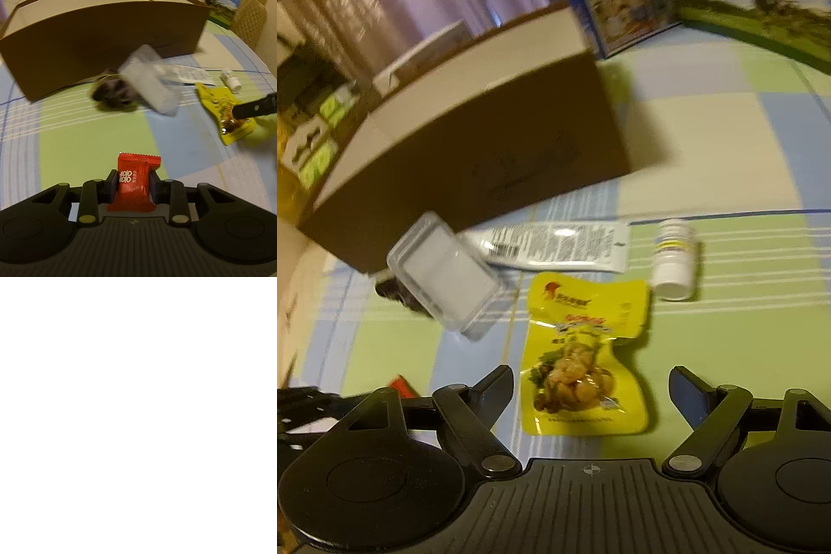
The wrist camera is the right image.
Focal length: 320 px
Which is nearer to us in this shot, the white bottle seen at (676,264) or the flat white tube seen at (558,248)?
In the depth comparison of the white bottle seen at (676,264) and the flat white tube seen at (558,248), the closer one is the white bottle.
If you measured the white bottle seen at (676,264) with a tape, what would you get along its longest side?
Taking its longest dimension, the white bottle seen at (676,264) measures about 52 mm.
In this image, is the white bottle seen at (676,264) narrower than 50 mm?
Yes
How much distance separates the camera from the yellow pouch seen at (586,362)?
The depth of the yellow pouch seen at (586,362) is 178 mm.
